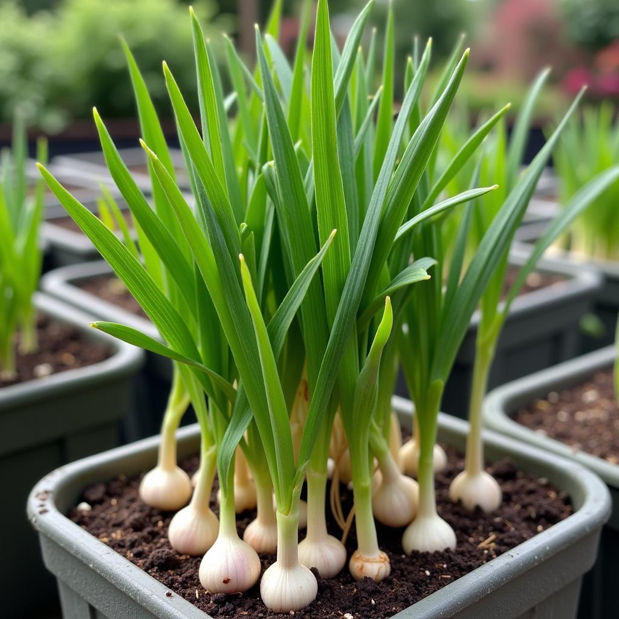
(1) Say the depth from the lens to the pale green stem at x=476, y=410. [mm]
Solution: 845 mm.
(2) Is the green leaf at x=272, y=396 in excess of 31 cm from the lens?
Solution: Yes.
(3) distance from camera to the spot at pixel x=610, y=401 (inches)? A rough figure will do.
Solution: 40 in.
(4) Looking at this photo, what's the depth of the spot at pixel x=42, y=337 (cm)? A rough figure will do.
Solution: 115 cm.
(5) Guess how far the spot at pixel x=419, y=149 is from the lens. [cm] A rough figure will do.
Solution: 71 cm.
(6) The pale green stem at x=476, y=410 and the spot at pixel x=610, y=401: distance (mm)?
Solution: 214 mm.
